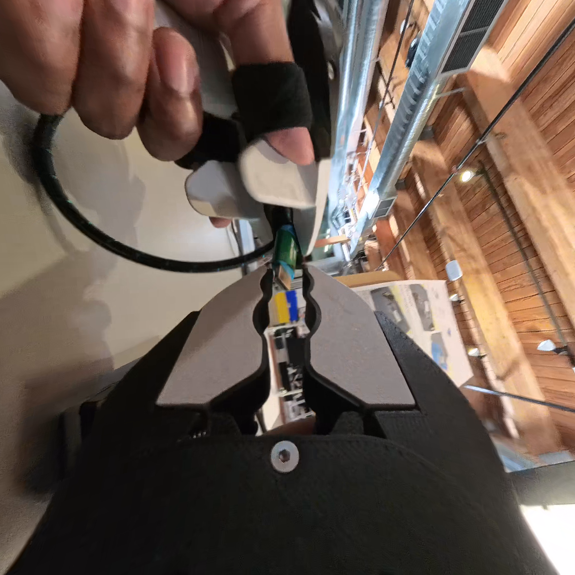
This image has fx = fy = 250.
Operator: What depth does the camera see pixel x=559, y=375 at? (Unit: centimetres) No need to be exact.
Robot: 261 centimetres
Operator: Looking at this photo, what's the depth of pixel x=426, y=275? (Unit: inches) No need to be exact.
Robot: 179 inches
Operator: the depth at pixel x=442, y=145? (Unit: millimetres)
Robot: 3680 millimetres
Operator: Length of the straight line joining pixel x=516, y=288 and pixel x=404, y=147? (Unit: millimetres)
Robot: 2242 millimetres
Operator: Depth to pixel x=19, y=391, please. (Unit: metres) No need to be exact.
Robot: 0.09 metres
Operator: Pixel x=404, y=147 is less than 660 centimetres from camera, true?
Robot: yes
